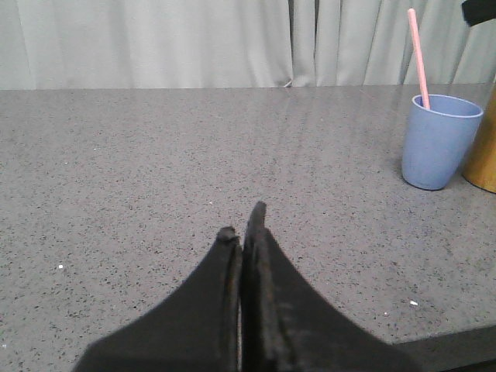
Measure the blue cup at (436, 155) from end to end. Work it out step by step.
Physical span ~ 12.0 cm
Edges: (430, 189), (449, 96)
Span in pixels = sqrt((449 - 430)**2 + (189 - 96)**2) = 95 px
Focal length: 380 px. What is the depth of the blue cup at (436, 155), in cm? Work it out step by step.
Depth = focal length * physical span / span in pixels = 380 * 12.0 / 95 = 48.0 cm
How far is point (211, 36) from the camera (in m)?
0.774
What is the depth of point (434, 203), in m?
0.461
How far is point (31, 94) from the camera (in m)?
0.733
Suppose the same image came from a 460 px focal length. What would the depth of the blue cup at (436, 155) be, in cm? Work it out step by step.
Depth = focal length * physical span / span in pixels = 460 * 12.0 / 95 = 58.1 cm
